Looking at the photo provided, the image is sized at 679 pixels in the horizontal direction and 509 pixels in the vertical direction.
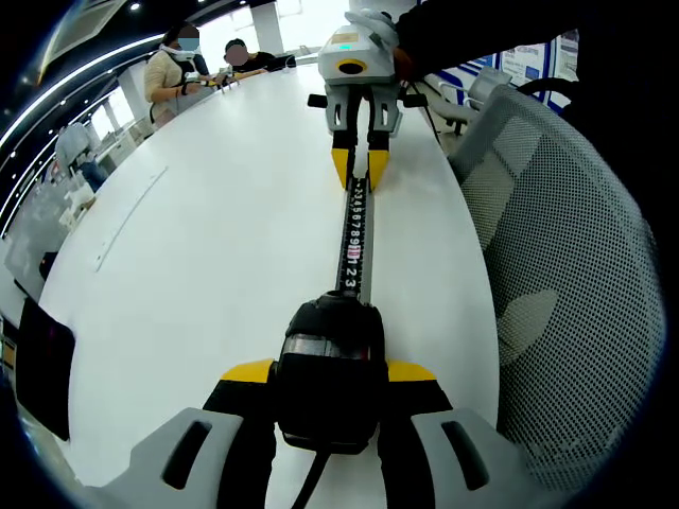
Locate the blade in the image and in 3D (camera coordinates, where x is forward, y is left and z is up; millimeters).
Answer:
(352,231), at (222, -20, 23)

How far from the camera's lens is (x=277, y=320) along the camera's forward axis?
0.588 feet

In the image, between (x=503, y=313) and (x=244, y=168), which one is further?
(x=244, y=168)

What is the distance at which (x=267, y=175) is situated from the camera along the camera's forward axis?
301 millimetres

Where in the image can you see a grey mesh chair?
(568, 265)

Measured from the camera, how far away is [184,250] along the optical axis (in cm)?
23.5

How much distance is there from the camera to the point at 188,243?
242mm

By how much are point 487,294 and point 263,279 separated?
21.7 centimetres

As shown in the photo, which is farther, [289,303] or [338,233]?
[338,233]

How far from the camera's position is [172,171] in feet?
1.241

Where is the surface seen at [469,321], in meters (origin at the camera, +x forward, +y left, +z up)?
(0.164, -0.120, -0.059)

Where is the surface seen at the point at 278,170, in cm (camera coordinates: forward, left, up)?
(30.7, 8.0, 12.5)

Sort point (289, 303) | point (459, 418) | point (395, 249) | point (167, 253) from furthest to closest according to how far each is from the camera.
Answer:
point (167, 253) > point (395, 249) > point (289, 303) > point (459, 418)

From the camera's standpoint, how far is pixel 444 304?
0.576 ft

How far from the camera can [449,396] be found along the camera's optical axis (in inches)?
5.18

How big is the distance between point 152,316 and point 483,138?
476mm

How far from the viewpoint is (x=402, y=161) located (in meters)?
0.297

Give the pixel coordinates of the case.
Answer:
(330,365)

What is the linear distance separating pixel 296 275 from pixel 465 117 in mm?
1830

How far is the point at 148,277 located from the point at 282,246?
0.639 feet
